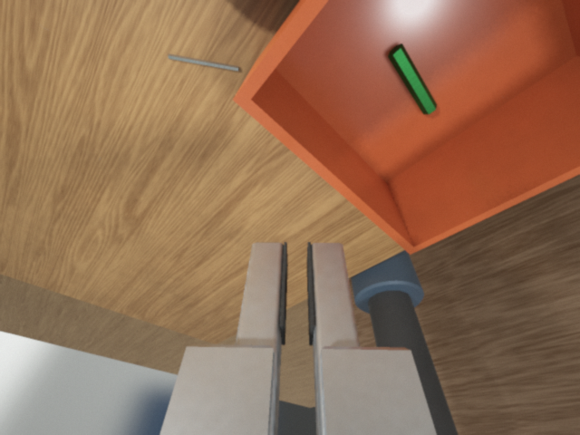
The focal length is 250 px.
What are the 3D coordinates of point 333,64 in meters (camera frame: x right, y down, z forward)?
(0.029, -0.101, 0.165)

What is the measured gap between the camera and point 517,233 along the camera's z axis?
51.4 cm

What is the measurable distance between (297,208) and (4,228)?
1.139ft

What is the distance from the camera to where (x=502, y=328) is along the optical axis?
454 mm

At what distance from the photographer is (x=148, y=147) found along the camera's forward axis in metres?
0.21

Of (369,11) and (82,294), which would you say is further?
(82,294)

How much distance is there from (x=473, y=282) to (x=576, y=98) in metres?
0.49

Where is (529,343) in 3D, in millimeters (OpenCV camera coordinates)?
(403, 211, 419)

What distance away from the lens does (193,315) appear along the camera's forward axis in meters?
0.43

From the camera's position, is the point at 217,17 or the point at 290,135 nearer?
the point at 290,135

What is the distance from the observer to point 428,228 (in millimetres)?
171

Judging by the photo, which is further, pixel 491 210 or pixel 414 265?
pixel 414 265

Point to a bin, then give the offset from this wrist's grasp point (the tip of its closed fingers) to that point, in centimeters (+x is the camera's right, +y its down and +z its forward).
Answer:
(381,130), offset (6.8, -8.2, 9.3)

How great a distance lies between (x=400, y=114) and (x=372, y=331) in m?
0.60

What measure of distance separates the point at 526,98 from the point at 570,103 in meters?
0.03

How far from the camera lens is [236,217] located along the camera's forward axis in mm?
267

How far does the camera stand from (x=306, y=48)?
159mm

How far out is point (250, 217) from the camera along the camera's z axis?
10.48 inches
